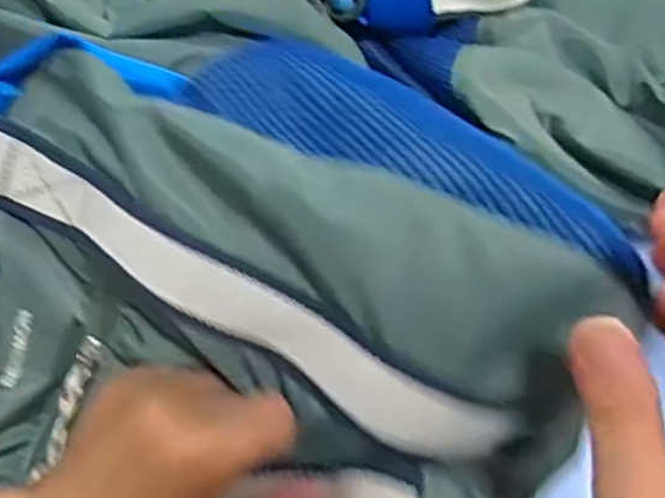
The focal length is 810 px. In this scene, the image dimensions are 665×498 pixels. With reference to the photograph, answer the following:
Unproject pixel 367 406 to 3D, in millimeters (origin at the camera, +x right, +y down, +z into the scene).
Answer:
(10, 56, 314)

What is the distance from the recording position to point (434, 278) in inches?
11.64

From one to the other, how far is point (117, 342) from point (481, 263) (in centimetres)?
16.6

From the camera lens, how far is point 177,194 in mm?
298

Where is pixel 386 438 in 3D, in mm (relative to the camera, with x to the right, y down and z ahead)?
(16, 66, 312)

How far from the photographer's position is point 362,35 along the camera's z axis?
0.489 metres

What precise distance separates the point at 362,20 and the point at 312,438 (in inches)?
10.20

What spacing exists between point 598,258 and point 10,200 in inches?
8.68

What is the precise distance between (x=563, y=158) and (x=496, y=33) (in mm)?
103

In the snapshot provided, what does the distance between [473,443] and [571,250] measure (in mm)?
81

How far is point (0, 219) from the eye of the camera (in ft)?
1.035

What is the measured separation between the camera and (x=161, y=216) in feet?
0.992

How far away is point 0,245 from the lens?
1.041 feet

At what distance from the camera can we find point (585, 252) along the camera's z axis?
11.84 inches

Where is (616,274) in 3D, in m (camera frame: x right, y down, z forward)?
(0.091, 0.006, 0.301)

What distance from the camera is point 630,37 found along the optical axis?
0.573 metres

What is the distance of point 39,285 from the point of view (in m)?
0.334

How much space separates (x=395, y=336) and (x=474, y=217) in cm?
5.0
